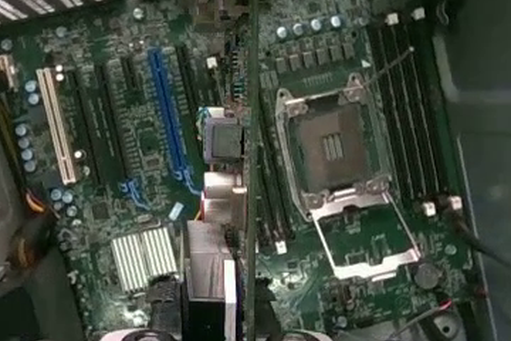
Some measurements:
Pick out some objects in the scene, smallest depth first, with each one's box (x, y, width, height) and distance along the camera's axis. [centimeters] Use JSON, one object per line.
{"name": "black RAM slot", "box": [119, 55, 20, 37], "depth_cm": 41.2}
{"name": "black RAM slot", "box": [176, 45, 24, 76], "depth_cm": 41.3}
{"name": "blue PCI slot", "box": [148, 48, 41, 132], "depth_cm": 41.3}
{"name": "black RAM slot", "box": [407, 21, 50, 171], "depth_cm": 41.6}
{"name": "black RAM slot", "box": [65, 70, 37, 116], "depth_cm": 41.8}
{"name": "black RAM slot", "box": [95, 64, 34, 118], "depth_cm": 41.9}
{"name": "black RAM slot", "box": [258, 97, 37, 145], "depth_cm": 42.2}
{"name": "black RAM slot", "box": [369, 27, 50, 173], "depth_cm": 42.2}
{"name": "CPU socket", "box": [274, 74, 146, 206], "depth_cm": 42.3}
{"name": "black RAM slot", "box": [392, 26, 51, 171], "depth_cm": 42.5}

